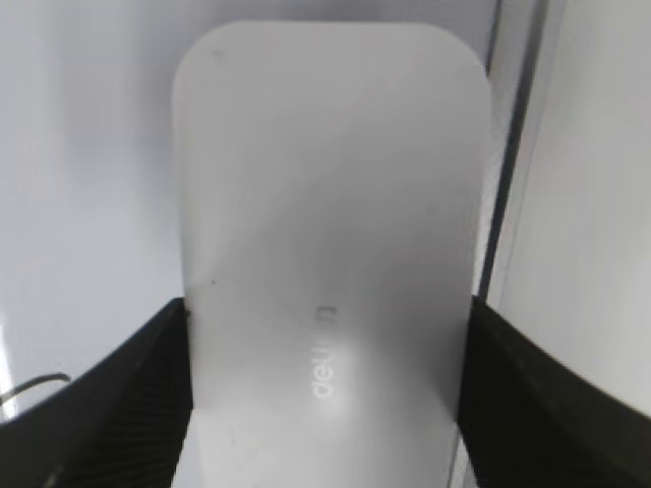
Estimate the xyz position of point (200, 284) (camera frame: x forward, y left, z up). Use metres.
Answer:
(0.109, 0.028, -0.013)

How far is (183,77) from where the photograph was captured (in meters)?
0.100

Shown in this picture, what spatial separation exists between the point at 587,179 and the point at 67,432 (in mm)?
164

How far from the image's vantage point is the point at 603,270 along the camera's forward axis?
182mm

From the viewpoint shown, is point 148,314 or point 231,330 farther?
point 148,314

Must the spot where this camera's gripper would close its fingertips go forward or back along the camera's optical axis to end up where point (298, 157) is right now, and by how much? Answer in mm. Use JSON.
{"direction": "back", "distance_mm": 20}

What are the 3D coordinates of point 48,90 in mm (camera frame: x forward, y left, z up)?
(145, 80, 39)

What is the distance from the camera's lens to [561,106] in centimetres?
15.9

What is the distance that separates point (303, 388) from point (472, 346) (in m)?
0.039

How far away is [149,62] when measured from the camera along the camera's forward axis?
143 millimetres

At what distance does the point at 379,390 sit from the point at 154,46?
4.36 inches

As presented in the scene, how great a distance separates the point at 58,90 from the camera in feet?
0.475

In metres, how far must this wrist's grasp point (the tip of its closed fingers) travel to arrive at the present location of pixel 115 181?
0.083

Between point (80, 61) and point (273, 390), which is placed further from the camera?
point (80, 61)

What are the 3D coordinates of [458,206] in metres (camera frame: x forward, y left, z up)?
(0.102, -0.027, 0.004)

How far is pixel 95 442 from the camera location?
6.7 cm

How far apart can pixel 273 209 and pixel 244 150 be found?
0.044 feet

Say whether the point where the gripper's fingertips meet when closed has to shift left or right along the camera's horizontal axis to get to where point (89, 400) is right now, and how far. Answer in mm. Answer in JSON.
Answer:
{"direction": "left", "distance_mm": 35}

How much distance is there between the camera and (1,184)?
0.154 m

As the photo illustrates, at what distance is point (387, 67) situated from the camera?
0.096 metres

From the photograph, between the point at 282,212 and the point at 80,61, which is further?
the point at 80,61

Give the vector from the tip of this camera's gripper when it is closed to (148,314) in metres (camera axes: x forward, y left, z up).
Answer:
(0.052, 0.061, -0.005)

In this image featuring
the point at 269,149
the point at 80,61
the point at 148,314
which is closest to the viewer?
the point at 269,149

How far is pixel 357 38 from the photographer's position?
96mm

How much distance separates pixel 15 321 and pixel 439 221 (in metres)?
0.150

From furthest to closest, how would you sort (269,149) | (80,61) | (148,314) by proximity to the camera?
1. (148,314)
2. (80,61)
3. (269,149)

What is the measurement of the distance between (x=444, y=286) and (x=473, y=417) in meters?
0.027
